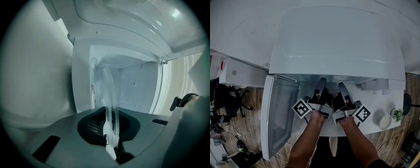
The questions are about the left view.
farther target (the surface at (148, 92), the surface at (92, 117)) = The surface at (148, 92)
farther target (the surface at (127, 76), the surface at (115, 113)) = The surface at (127, 76)
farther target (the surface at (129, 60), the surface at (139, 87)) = The surface at (139, 87)
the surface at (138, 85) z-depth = 18.1 cm
